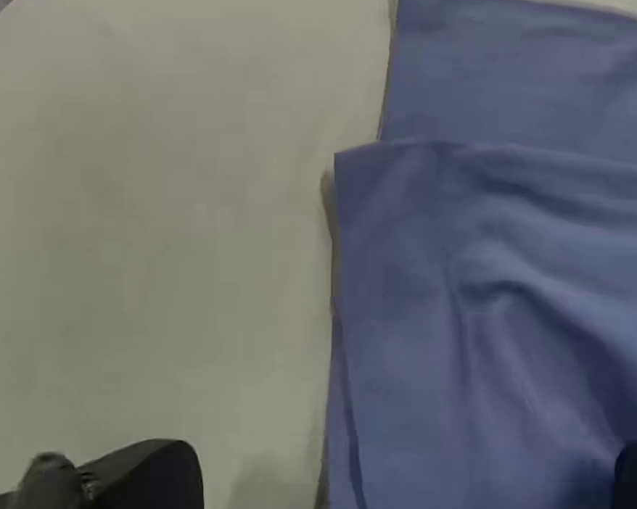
<question>Which of these is closer to the viewer: the point at <181, 437> or the point at <144, 118>?</question>
<answer>The point at <181, 437>.</answer>
<question>Need depth of the point at <259, 282> from the camera.</question>
<answer>0.157 meters.</answer>
<question>please estimate depth for the point at <315, 230></question>
<answer>0.166 meters.</answer>
<question>Can you estimate how far the point at <144, 118> is from the point at <315, 230>?</question>
<answer>0.146 meters.</answer>
<question>Please estimate how far the point at <181, 437> lies from the point at <138, 133>.</question>
<answer>0.173 meters.</answer>
<question>The point at <477, 84> is how far from the camera?</question>
<answer>0.206 meters.</answer>
<question>What's the z-distance of the point at <138, 133> from the camera?</question>
<answer>0.226 meters.</answer>
